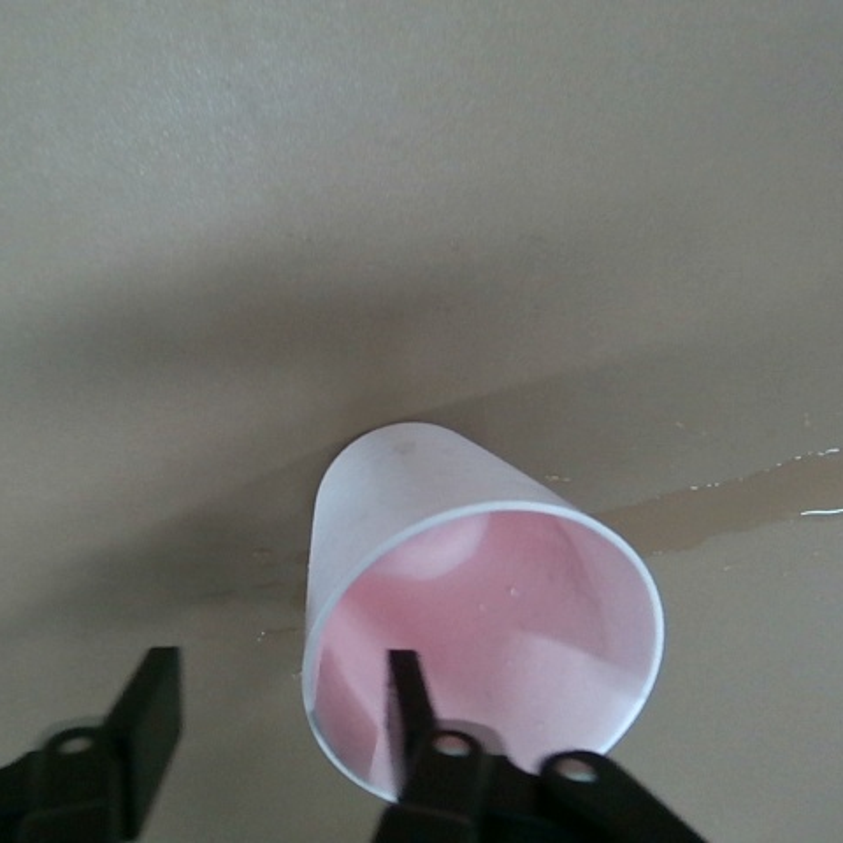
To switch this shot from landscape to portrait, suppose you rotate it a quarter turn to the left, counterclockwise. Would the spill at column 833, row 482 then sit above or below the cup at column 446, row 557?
above
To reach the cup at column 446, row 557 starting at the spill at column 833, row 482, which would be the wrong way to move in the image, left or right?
right
